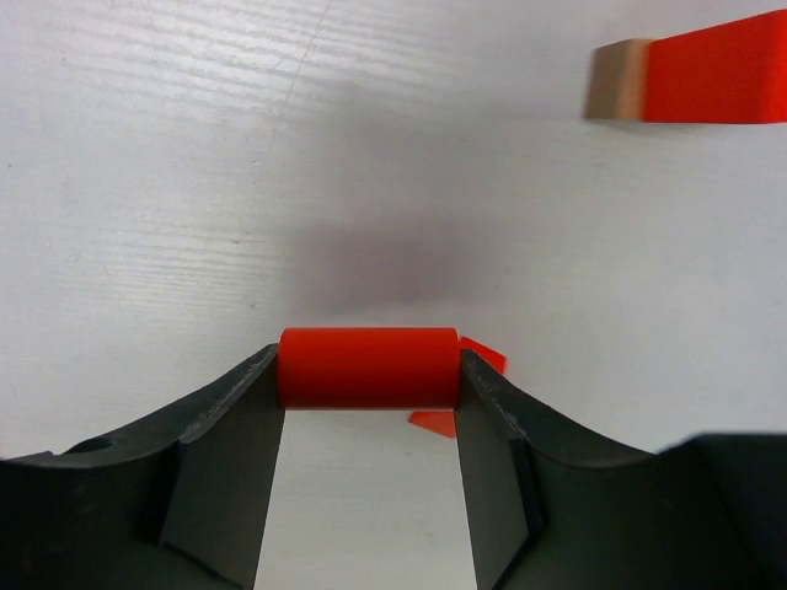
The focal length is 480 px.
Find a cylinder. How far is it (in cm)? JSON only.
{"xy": [332, 368], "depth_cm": 13.3}
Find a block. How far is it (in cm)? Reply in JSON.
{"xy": [616, 91], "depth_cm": 15.8}
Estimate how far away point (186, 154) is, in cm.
16.9
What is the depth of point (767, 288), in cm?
21.6
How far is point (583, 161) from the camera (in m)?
0.185
